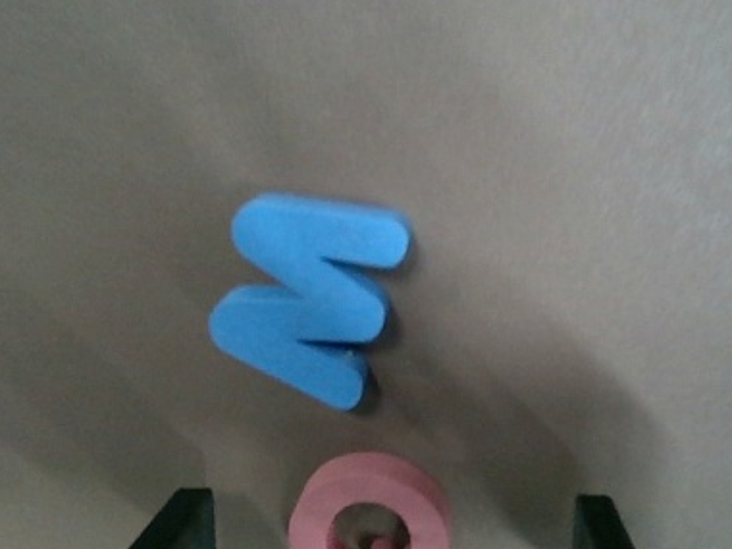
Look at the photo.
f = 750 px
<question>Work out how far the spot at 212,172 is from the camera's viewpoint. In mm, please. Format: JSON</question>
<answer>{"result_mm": 140}</answer>
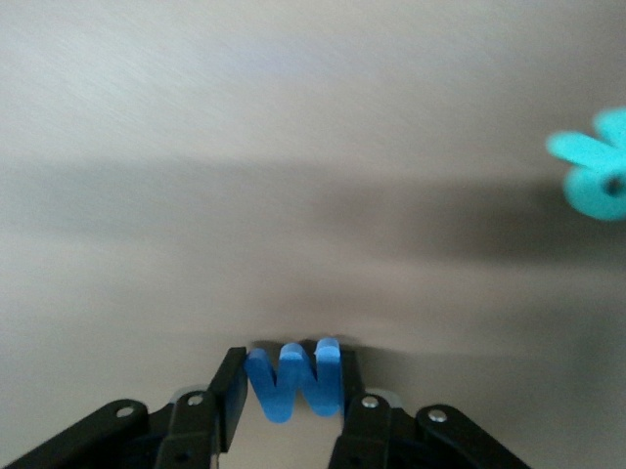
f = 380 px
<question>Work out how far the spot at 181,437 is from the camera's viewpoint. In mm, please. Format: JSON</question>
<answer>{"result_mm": 91}</answer>
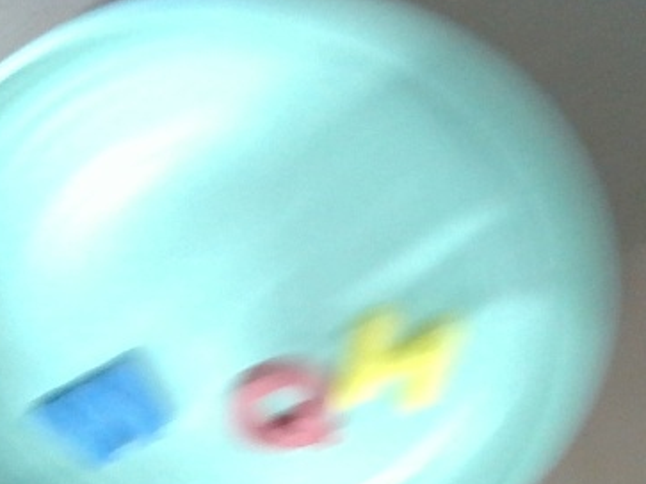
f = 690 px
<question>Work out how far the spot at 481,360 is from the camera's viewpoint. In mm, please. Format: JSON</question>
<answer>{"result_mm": 208}</answer>
